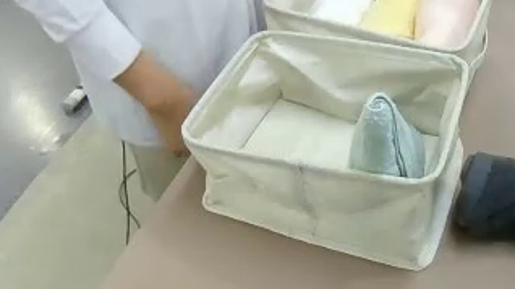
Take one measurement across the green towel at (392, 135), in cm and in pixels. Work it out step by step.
Physical span ~ 6.4 cm
Edges: (385, 173), (398, 108)
Span in pixels = sqrt((398 - 385)**2 + (173 - 108)**2) = 66 px
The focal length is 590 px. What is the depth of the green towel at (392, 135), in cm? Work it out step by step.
Distance from the camera = focal length * physical span / span in pixels = 590 * 6.4 / 66 = 57.2 cm
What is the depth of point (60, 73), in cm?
230.6
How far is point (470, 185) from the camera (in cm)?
63.1
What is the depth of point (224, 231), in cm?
66.3
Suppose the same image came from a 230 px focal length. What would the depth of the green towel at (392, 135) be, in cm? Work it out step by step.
Distance from the camera = focal length * physical span / span in pixels = 230 * 6.4 / 66 = 22.3 cm
